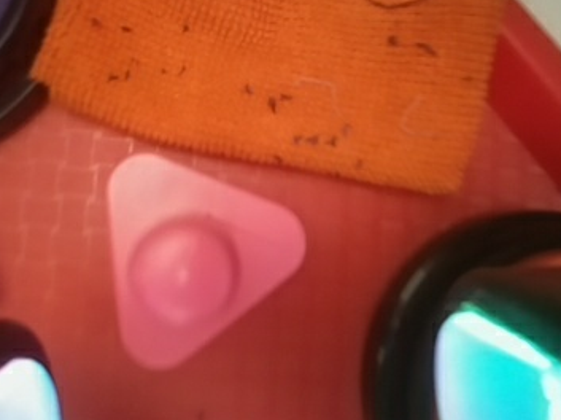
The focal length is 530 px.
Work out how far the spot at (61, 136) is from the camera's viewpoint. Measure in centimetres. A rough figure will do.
13 centimetres
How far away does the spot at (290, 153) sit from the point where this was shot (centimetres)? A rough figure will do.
12 centimetres
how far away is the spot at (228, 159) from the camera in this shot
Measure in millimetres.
136 millimetres
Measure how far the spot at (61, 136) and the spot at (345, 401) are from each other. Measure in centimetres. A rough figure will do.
10 centimetres
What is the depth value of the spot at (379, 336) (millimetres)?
135 millimetres
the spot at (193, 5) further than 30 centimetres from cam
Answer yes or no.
no
